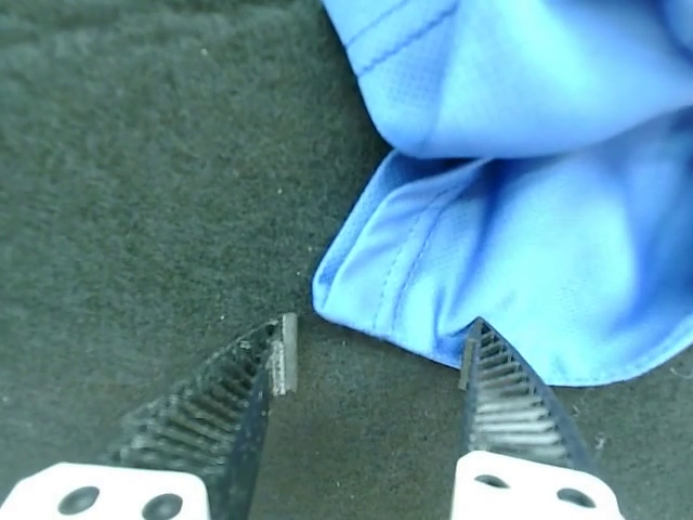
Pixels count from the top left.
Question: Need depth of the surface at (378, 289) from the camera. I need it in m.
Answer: Approximately 0.130 metres.

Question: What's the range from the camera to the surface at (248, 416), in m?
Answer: Maybe 0.094 metres.

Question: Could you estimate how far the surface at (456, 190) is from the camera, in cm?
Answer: The depth is 12.4 centimetres.

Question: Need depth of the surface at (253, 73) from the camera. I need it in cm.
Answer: It's roughly 12.0 centimetres from the lens.

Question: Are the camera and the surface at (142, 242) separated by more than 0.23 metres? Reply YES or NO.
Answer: NO

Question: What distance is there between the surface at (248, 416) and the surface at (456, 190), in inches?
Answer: About 2.9 inches, straight-line.

